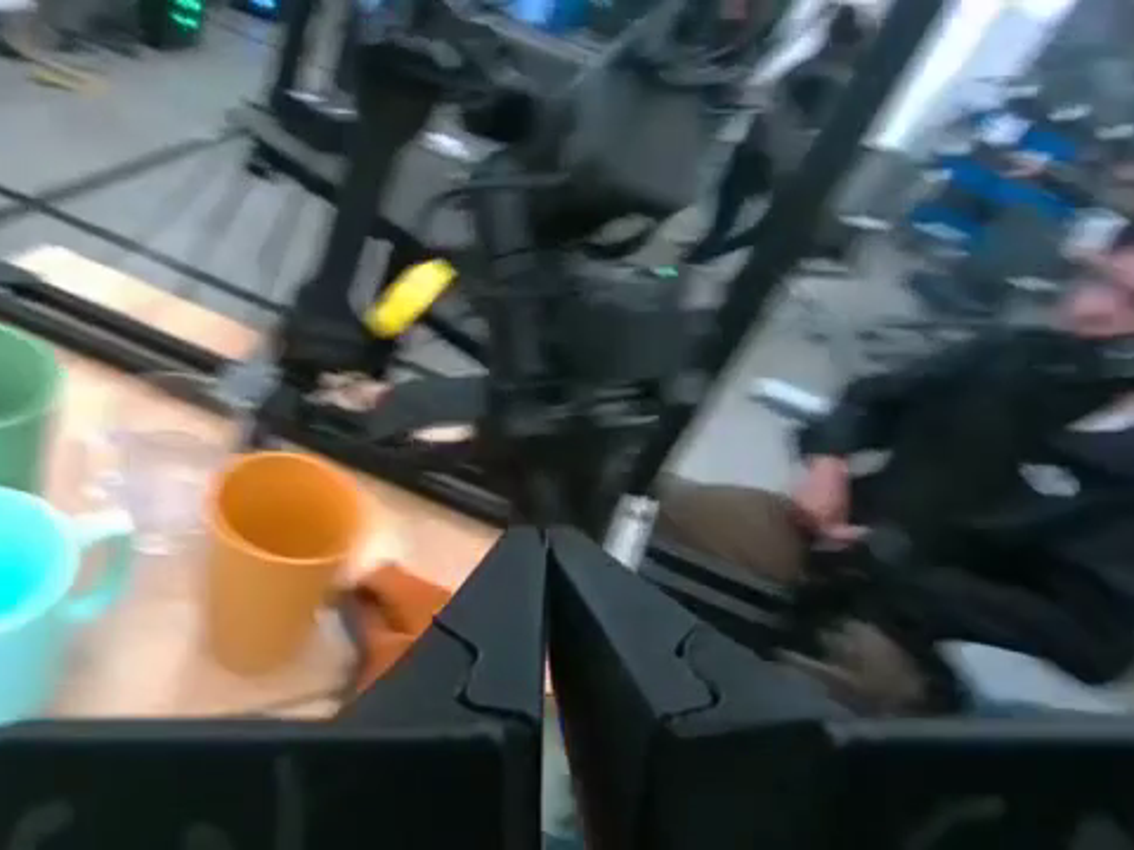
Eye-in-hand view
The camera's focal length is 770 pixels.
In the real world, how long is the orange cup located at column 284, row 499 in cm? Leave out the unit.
11.2

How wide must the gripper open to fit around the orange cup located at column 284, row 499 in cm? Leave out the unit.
6.4

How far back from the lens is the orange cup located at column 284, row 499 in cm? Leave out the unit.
41.2

